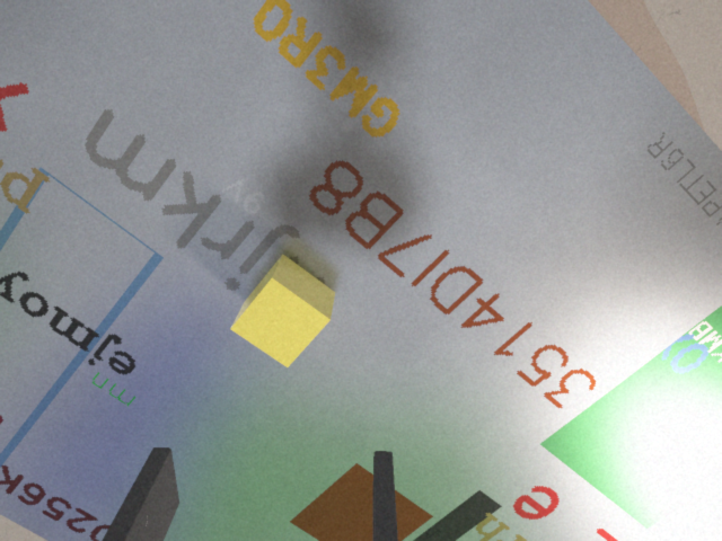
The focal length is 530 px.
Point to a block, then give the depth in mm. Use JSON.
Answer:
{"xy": [284, 311], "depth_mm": 171}

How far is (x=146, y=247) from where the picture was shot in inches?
7.34

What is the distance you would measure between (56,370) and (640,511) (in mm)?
250

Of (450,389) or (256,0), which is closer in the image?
(256,0)

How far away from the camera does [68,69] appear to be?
0.16 meters

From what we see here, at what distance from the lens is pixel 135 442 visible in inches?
8.72

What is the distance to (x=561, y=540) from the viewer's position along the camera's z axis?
236 mm

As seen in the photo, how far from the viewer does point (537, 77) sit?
16.1 centimetres

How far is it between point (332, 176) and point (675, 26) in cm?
11.1

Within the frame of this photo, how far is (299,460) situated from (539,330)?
112mm

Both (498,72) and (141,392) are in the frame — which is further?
(141,392)

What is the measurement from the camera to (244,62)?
162mm

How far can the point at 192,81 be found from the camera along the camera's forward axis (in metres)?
0.16

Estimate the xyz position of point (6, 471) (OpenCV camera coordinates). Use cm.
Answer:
(-15.5, 8.8, 23.0)

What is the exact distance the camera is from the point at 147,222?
0.18m

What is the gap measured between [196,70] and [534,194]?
0.12 m

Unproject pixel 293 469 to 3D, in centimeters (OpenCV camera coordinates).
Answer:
(-2.9, 8.5, 22.5)
